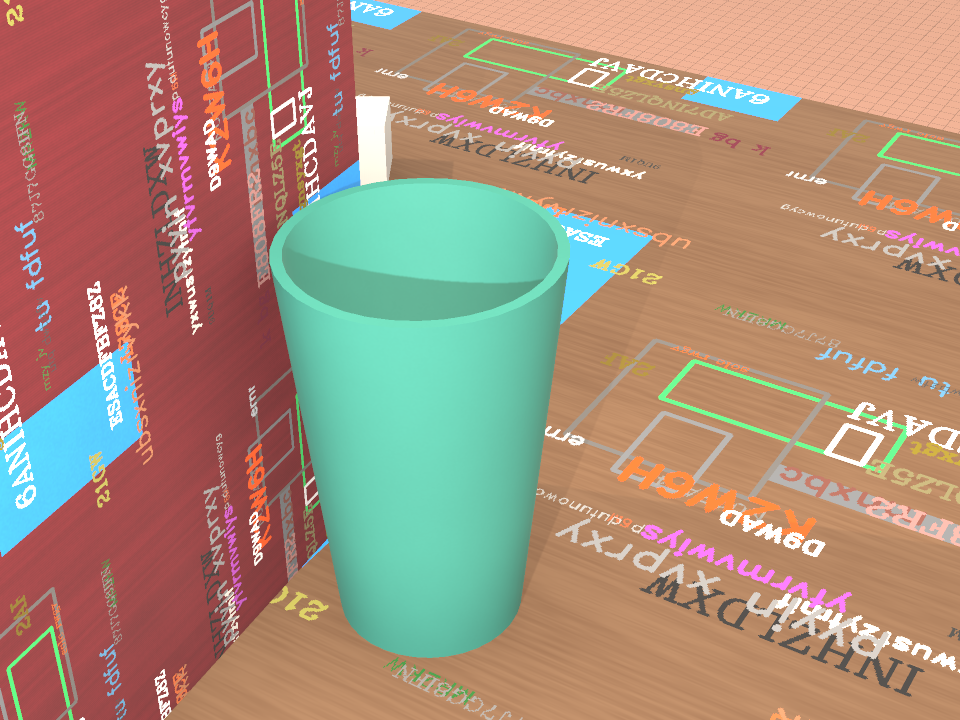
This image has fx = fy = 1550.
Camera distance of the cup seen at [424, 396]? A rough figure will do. 14 inches
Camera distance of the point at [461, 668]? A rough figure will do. 16 inches
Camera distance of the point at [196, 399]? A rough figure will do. 15 inches
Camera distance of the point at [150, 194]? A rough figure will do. 13 inches
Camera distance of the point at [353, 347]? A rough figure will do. 14 inches
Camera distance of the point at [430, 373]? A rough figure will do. 14 inches
